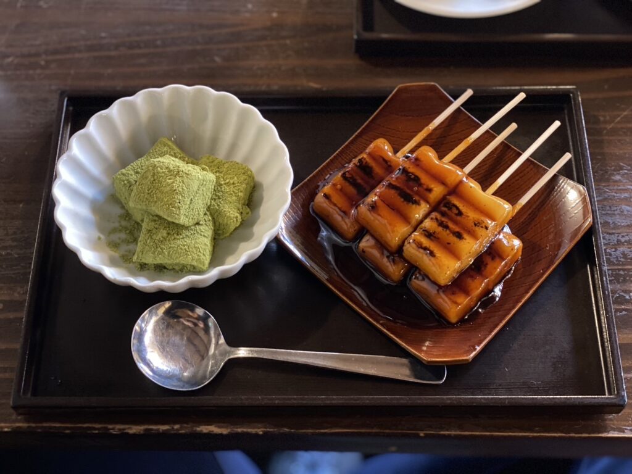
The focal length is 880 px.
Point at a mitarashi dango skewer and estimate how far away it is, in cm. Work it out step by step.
Pixel: (479, 269)
Edges: (437, 312), (570, 154)
Apparent size = √((570 − 437)² + (312 − 154)²) = 207 px
True size ≈ 11.0 cm
Distance = focal length × true size ÷ apparent size = 880 × 11.0 ÷ 207 = 46.8 cm
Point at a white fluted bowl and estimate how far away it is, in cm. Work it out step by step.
Pixel: (194, 138)
Edges: (54, 199), (287, 153)
Apparent size = √((287 − 54)² + (199 − 153)²) = 237 px
True size ≈ 13.3 cm
Distance = focal length × true size ÷ apparent size = 880 × 13.3 ÷ 237 = 49.4 cm
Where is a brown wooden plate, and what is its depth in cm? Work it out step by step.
Pixel: (397, 303)
Edges: (291, 249), (589, 209)
Apparent size = √((589 − 291)² + (249 − 209)²) = 301 px
True size ≈ 16.8 cm
Distance = focal length × true size ÷ apparent size = 880 × 16.8 ÷ 301 = 49.1 cm
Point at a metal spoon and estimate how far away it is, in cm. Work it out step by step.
Pixel: (205, 351)
Edges: (131, 339), (445, 374)
Apparent size = √((445 − 131)² + (374 − 339)²) = 316 px
True size ≈ 16.7 cm
Distance = focal length × true size ÷ apparent size = 880 × 16.7 ÷ 316 = 46.5 cm
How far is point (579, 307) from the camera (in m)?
0.48
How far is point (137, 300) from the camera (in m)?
0.48
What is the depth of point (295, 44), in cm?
59.0
